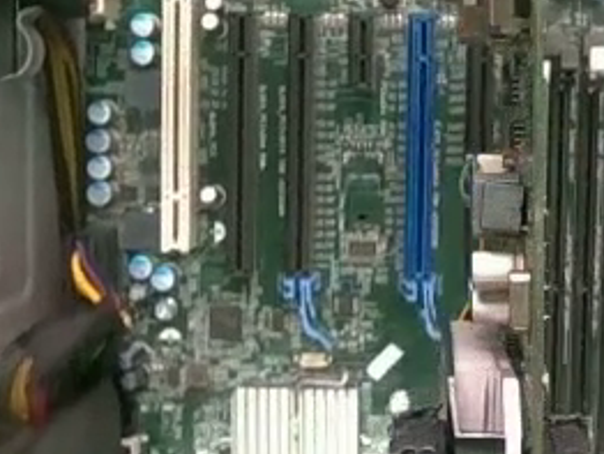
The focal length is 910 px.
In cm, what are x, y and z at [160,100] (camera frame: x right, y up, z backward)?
(-4.7, 4.3, -31.6)

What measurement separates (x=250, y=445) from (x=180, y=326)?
48mm

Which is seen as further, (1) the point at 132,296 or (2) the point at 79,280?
(1) the point at 132,296

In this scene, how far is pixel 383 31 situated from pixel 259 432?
0.15 meters

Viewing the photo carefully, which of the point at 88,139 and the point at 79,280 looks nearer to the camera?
the point at 79,280

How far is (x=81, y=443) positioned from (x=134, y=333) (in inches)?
2.03

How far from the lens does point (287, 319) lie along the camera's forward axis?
324mm

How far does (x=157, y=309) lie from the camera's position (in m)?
0.33

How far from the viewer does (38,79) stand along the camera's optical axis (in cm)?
30.2

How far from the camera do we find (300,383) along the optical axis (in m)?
0.32

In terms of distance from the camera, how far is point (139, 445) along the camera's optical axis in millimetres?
334

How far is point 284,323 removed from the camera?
0.32 m

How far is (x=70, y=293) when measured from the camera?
13.02 inches

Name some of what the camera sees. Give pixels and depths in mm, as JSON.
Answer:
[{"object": "motherboard", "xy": [370, 187], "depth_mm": 316}]

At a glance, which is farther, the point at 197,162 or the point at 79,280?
the point at 197,162

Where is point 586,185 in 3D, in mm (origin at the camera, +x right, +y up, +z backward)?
(99, 14, -307)

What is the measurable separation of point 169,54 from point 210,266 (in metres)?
0.07

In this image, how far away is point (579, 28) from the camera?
11.97 inches
